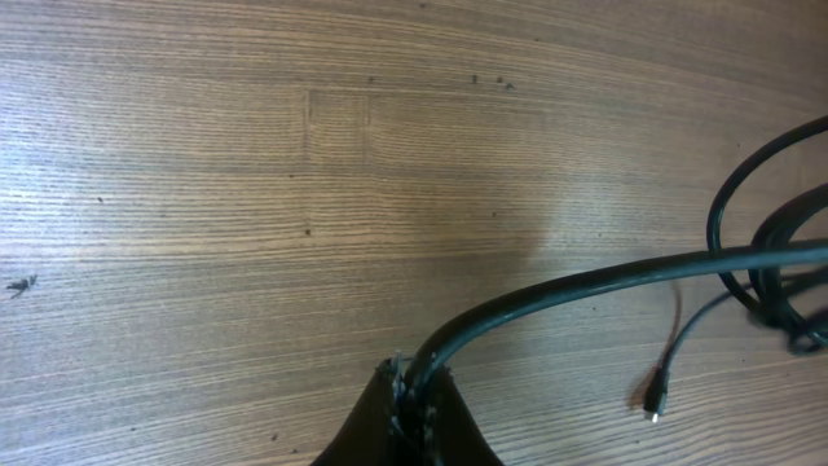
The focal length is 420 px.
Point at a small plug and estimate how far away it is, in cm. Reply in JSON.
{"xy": [656, 390], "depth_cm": 35.7}
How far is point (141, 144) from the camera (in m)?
0.220
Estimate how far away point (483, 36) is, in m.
0.286
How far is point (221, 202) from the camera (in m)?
0.235
